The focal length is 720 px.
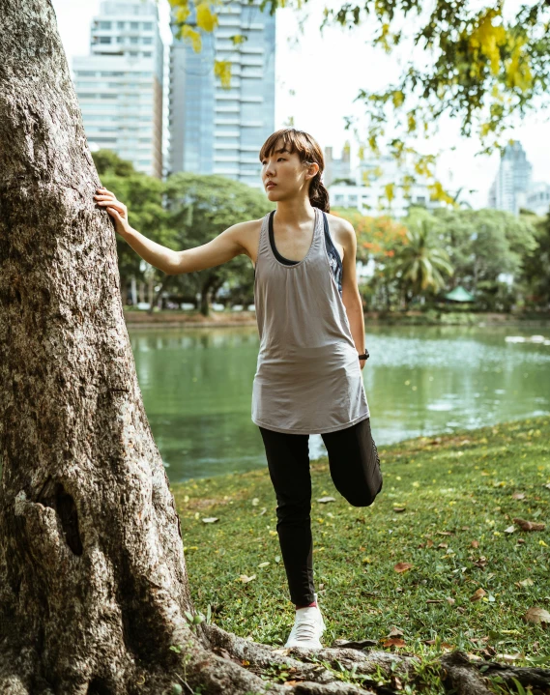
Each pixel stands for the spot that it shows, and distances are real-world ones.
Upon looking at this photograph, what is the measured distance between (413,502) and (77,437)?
3.20 metres

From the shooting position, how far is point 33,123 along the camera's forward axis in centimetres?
216

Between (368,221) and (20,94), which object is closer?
(20,94)

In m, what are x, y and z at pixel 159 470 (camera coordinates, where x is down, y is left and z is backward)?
(0.40, 0.37, -2.32)

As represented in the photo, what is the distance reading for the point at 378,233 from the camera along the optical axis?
4631 centimetres

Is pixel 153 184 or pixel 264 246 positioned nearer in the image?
pixel 264 246

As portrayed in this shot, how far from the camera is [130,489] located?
216cm

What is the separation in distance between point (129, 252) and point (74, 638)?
118 feet

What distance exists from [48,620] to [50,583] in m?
0.11

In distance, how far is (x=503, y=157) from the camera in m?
8.82

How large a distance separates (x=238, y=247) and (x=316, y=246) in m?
0.32

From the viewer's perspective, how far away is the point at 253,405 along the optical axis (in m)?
2.61

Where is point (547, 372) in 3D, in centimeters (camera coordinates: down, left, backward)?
(61, -666, -1752)

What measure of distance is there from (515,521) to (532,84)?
5533mm

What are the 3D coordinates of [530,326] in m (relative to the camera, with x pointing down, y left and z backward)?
(-1.37, -16.40, -46.09)

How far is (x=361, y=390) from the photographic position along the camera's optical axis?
2.62 m

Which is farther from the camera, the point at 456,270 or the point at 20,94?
the point at 456,270

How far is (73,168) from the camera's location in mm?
2225

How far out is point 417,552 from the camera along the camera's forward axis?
12.1 feet

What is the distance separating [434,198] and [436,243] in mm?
47571

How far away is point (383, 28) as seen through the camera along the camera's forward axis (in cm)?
647

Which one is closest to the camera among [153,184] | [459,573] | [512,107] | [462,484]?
[459,573]

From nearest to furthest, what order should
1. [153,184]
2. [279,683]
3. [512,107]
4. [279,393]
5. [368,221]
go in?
[279,683] → [279,393] → [512,107] → [153,184] → [368,221]
